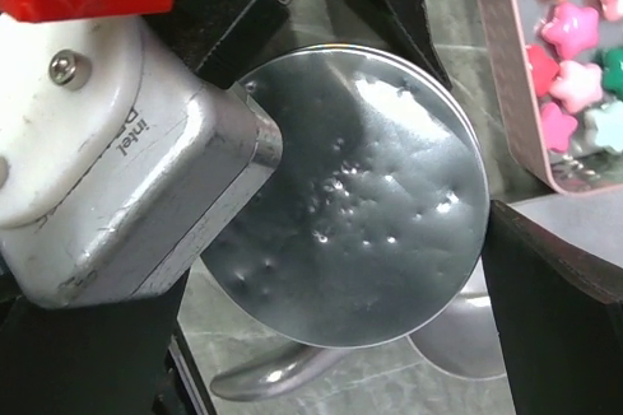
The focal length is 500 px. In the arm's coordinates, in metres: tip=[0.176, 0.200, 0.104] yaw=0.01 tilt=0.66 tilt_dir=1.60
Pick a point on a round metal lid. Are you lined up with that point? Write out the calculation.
Round metal lid: at (358, 241)
Going straight down, the gripper lands at: (334, 212)
Gap right in the image: about 0.007 m
Gap up in the image: about -0.003 m
Image right, in the arm's axes = (cos(yaw), sin(yaw)) = (cos(0.01), sin(0.01)) = (1.000, 0.010)
Image up, in the arm's axes = (-sin(yaw), cos(yaw)) = (-0.010, 1.000)
Move = gap right * image right + gap up * image up = 0.007 * (1.000, 0.010) + (-0.003) * (-0.010, 1.000) = (0.007, -0.003) m
New position = tip + move = (0.176, 0.200) + (0.007, -0.003) = (0.183, 0.197) m
Distance to move = sqrt(0.007^2 + (-0.003)^2) = 0.008 m
Lined up (within 0.02 m)? 0.008 < 0.02, so yes
